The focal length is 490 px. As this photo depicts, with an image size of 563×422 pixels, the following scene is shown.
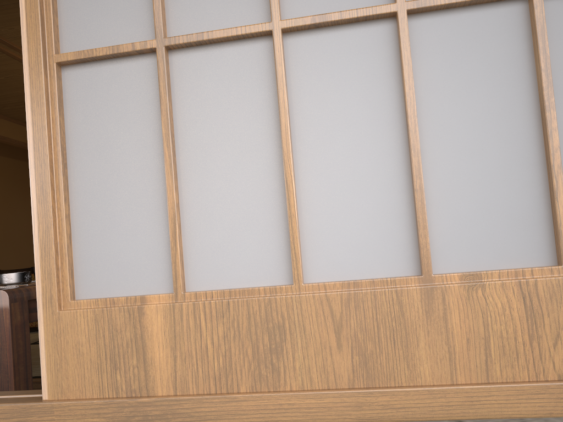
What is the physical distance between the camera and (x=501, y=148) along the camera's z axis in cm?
353

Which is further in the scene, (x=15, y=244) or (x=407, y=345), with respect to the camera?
(x=15, y=244)

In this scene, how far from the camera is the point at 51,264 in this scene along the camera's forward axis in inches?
21.6

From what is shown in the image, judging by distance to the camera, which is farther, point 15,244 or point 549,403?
point 15,244

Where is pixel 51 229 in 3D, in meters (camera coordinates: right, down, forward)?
(-0.26, 0.01, 0.55)

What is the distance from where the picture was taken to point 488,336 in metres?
0.48

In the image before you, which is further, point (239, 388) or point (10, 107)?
point (10, 107)

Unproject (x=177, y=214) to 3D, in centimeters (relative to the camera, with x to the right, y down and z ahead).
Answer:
(-12, -1, 54)

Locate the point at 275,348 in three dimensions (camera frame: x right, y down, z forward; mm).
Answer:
(-7, 133, 507)

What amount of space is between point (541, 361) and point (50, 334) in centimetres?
51

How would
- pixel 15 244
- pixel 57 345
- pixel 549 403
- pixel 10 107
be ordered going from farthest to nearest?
1. pixel 15 244
2. pixel 10 107
3. pixel 57 345
4. pixel 549 403

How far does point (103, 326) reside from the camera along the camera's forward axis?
54 cm

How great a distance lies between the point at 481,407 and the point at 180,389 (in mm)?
305

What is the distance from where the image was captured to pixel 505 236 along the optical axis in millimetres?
3342

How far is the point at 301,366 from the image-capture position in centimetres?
50

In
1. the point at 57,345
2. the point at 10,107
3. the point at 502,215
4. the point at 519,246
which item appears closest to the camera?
the point at 57,345

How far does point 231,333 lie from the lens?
1.69ft

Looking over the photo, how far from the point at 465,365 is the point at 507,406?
0.17 ft

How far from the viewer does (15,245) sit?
7.44 m

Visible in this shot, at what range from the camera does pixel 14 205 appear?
7497 mm

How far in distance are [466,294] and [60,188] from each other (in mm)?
457

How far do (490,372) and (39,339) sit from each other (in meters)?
0.48

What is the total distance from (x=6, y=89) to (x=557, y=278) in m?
6.04
